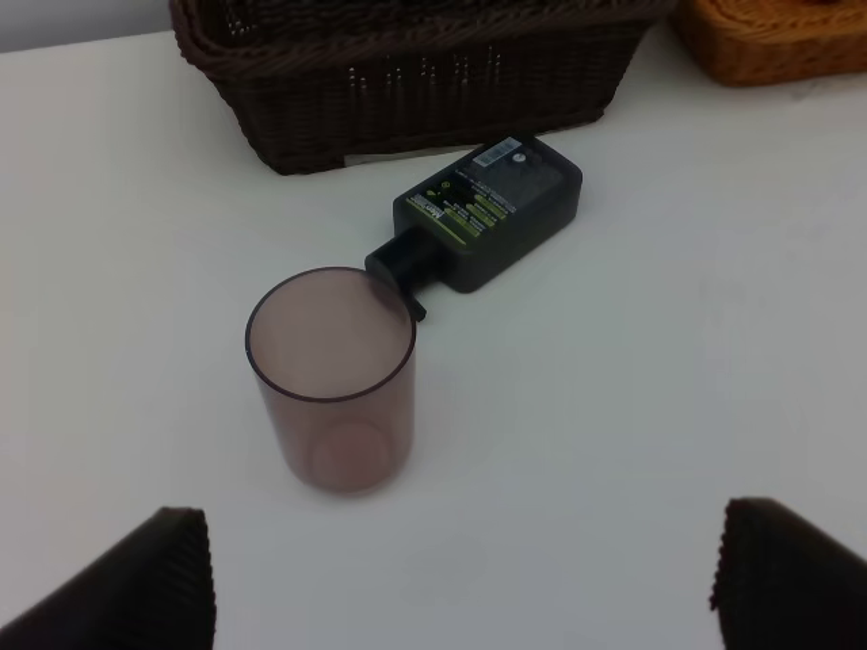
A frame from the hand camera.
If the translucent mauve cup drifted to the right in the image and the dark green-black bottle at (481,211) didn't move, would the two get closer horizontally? Yes
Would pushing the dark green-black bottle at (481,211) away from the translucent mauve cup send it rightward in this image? Yes
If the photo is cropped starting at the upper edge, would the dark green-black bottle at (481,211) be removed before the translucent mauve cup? Yes
